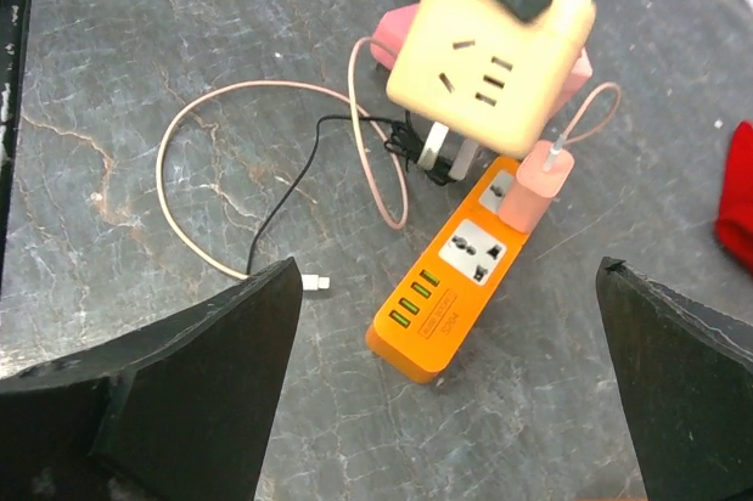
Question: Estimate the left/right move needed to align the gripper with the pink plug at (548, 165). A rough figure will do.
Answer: 6 centimetres to the right

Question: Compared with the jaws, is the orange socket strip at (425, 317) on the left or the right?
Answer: left

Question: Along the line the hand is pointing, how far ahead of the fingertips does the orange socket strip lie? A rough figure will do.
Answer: 6 centimetres

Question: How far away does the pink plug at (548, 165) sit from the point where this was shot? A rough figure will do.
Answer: 31 centimetres

